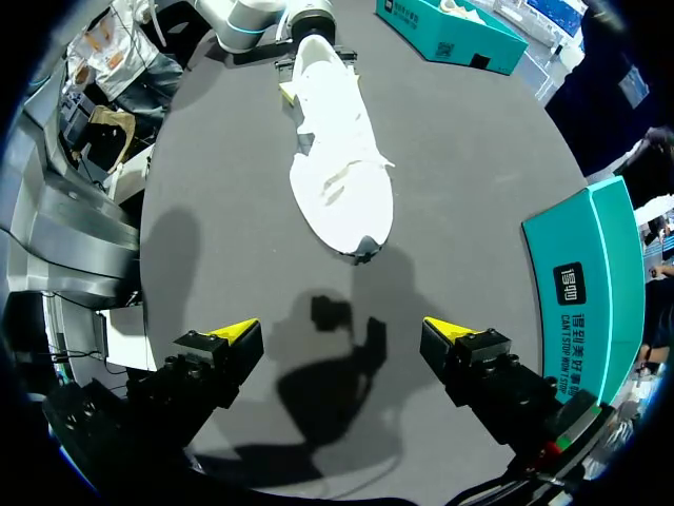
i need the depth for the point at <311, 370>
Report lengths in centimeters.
22.8
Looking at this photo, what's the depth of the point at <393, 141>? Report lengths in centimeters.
29.5
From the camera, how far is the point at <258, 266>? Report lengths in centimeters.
25.7
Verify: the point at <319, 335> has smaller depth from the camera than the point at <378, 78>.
yes
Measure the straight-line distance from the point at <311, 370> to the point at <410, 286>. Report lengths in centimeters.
15.3
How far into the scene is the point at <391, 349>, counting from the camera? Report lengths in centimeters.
23.2
